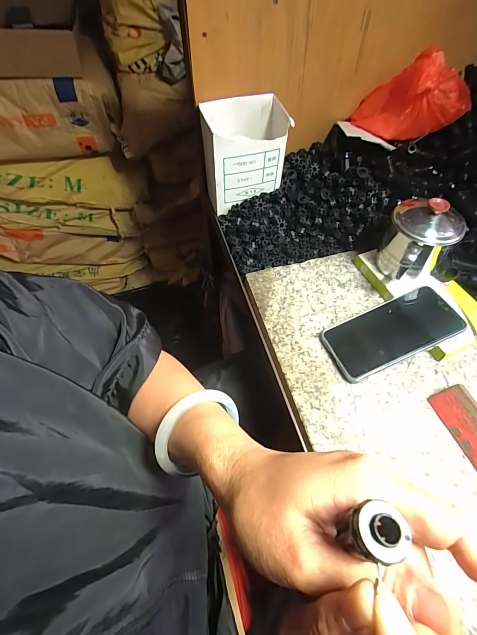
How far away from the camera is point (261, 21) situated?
384mm

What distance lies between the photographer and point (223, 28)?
1.239 ft

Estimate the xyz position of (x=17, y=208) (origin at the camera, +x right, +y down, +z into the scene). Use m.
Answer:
(-0.706, -0.350, 0.982)

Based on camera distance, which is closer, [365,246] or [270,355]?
[270,355]

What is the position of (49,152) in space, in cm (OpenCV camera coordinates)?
(-51.1, -44.7, 82.8)

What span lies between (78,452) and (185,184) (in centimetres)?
96.2

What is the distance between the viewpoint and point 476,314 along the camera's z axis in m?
0.38

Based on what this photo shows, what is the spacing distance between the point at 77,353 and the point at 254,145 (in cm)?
37.3

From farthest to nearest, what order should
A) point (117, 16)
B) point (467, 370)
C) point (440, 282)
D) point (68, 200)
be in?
point (68, 200)
point (117, 16)
point (440, 282)
point (467, 370)

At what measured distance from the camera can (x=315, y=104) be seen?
0.50 metres

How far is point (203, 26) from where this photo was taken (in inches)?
14.57

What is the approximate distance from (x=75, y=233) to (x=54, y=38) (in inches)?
22.46

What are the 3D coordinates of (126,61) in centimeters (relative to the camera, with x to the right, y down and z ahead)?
(-28.4, -65.4, 77.5)

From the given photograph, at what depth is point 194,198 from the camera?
1.05m

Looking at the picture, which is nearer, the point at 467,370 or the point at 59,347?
the point at 59,347

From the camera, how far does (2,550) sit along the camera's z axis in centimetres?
15.4

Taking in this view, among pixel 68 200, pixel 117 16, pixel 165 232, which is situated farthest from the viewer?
pixel 165 232

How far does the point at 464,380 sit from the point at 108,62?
1233 mm

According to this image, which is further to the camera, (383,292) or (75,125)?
(75,125)

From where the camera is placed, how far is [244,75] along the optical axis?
436 millimetres

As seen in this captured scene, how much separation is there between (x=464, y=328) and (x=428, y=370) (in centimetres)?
6.4

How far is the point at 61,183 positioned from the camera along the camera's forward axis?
0.92 meters

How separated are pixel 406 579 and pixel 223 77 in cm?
54.9
